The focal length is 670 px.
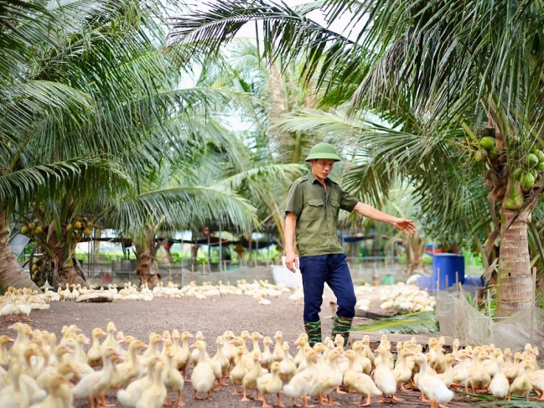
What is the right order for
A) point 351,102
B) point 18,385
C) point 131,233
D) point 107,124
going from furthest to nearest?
1. point 131,233
2. point 107,124
3. point 351,102
4. point 18,385

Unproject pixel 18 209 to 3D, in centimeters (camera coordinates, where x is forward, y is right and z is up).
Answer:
(1057, -398, -9)

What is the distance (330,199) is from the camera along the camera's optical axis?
6369mm

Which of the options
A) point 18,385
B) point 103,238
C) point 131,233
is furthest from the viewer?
point 103,238

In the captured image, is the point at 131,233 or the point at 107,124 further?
the point at 131,233

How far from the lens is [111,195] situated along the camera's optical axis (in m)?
10.5

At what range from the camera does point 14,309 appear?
8.52 meters

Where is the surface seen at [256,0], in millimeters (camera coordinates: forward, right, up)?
(7341, -165, 2229)

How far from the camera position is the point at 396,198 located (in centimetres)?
2614

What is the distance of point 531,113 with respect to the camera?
6.28 meters

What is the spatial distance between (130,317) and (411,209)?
1785cm

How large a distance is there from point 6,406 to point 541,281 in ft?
31.1

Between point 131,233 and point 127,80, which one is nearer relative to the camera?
point 127,80

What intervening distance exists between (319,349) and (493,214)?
3.76 m

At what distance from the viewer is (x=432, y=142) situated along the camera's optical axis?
7.89 meters

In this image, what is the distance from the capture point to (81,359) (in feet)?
15.8

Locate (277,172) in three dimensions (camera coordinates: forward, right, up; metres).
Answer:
(17.34, 0.13, 0.82)

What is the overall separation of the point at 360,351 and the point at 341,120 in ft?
20.2

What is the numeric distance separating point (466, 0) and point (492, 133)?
311 cm

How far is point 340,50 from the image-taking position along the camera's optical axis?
24.9 ft

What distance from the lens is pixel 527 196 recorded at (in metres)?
7.43

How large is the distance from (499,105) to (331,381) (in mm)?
2348

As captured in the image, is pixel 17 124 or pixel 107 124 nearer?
pixel 17 124
